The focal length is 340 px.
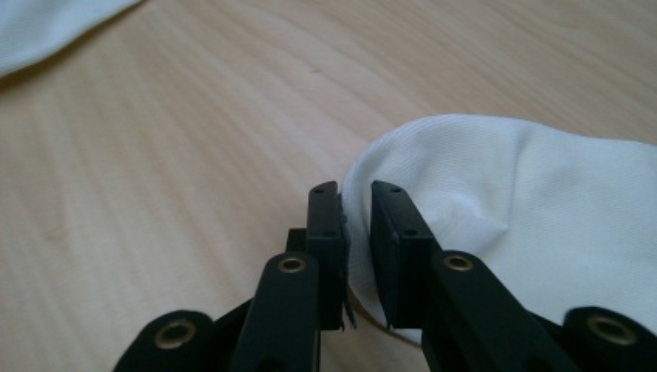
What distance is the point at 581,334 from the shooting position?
2.06 inches

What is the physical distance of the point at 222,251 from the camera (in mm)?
109

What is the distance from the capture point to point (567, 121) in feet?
0.455

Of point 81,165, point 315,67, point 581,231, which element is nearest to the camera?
point 581,231

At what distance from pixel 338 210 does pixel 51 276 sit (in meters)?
0.093

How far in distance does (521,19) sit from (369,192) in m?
0.137

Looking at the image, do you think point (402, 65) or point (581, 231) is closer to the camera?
point (581, 231)

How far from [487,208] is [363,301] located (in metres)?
0.047

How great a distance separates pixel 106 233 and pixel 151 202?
0.017m

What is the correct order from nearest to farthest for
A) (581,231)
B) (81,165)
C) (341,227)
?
(341,227) < (581,231) < (81,165)

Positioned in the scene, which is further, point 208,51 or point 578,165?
point 208,51

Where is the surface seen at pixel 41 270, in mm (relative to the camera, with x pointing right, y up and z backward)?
(-90, -27, -105)

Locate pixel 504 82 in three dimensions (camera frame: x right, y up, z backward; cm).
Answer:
(7.8, 4.5, -14.7)

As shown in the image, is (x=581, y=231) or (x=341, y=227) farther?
(x=581, y=231)

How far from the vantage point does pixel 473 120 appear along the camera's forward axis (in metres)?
0.111

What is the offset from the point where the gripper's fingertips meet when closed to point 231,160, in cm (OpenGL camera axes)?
(-4.5, 1.6, -1.3)

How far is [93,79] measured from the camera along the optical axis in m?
0.141

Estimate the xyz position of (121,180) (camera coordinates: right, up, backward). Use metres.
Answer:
(-0.074, 0.002, -0.120)

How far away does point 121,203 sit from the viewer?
0.116 m

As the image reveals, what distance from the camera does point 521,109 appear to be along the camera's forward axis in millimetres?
141

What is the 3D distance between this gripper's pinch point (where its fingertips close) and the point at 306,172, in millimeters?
23

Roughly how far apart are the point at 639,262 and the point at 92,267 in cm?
16.3

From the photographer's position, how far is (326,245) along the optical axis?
0.071 m

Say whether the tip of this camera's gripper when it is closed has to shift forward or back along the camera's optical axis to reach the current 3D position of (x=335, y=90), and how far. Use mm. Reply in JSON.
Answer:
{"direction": "forward", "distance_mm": 30}

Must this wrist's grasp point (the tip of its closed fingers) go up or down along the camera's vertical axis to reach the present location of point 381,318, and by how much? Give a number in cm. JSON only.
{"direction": "down", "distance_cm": 2.9}

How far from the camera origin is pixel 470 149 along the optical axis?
4.27 inches
